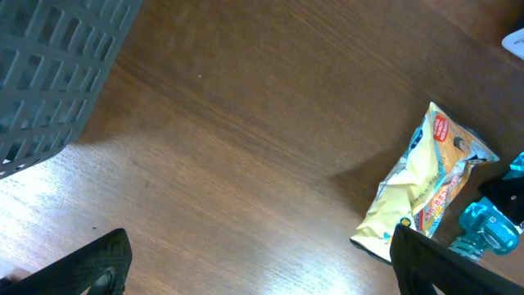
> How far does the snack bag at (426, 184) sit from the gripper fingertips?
29.9 cm.
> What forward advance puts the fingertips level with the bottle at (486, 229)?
18.7 cm.
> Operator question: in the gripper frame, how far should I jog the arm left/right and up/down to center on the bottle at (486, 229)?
28.8 cm right / 17.1 cm down.
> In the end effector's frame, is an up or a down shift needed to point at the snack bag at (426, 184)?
Down.
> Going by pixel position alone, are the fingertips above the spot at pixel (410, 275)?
Yes.
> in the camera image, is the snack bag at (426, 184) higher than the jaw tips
Yes.
